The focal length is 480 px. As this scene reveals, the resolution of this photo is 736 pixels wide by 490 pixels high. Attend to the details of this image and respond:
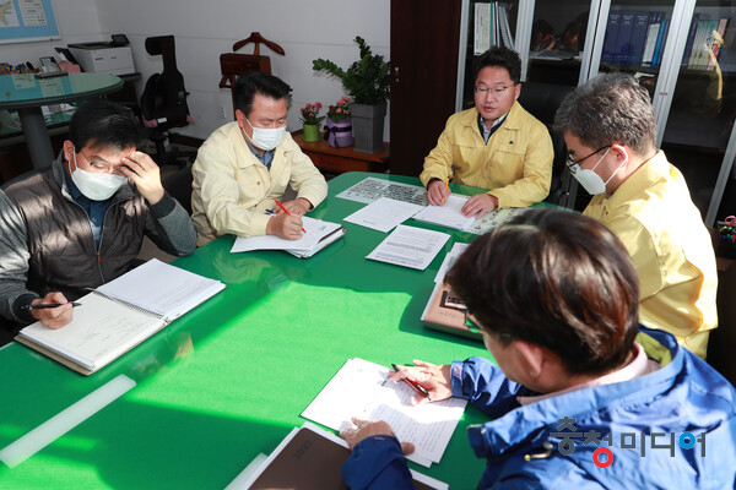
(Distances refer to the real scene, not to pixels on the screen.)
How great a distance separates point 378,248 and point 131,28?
495cm

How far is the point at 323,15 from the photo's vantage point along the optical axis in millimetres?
3973

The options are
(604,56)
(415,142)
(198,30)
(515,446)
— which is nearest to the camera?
(515,446)

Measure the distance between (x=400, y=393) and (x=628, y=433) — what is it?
18.7 inches

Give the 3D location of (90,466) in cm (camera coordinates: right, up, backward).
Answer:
(-50, -40, -86)

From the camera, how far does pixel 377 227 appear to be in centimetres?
178

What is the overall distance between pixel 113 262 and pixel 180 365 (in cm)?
73

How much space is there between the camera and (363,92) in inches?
143

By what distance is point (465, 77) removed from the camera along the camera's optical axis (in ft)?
10.7

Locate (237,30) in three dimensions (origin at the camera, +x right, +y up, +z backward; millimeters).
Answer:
(-1216, 2005, -4480)

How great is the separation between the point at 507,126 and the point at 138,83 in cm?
474

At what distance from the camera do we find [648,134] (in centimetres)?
134

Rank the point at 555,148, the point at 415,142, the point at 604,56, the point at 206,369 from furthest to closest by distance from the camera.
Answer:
the point at 415,142 > the point at 604,56 > the point at 555,148 > the point at 206,369

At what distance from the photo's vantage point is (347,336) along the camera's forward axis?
1200mm

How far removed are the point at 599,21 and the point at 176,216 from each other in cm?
262

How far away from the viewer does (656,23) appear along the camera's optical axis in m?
2.74

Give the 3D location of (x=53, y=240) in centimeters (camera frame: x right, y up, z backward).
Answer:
(-97, 1, -148)

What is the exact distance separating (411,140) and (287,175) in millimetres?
1574

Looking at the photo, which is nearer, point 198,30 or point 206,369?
point 206,369

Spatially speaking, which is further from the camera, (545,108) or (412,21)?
(412,21)

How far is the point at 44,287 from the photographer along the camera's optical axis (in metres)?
1.54

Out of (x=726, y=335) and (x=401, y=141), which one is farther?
(x=401, y=141)

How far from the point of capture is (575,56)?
2988 mm
